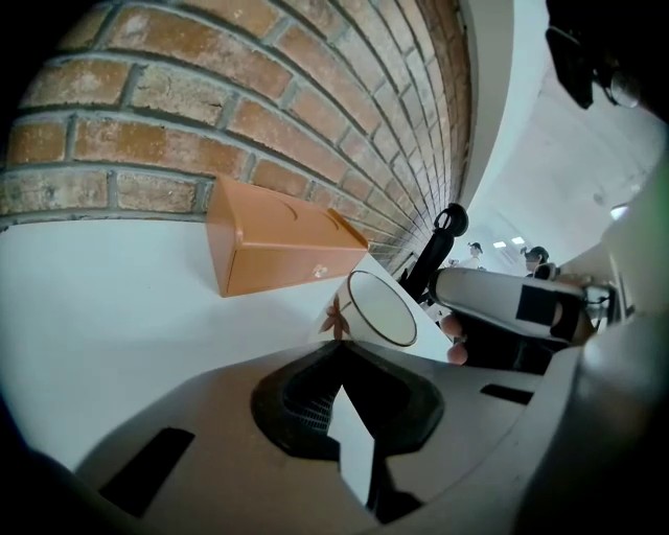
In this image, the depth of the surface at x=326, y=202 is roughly 33.9 centimeters.
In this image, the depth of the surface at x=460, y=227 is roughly 65.5 centimeters.
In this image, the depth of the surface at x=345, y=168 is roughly 29.9 centimeters.
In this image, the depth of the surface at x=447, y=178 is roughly 70.8 centimeters.
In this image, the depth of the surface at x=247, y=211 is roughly 15.4 centimeters.
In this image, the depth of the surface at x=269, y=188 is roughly 23.3 centimeters.
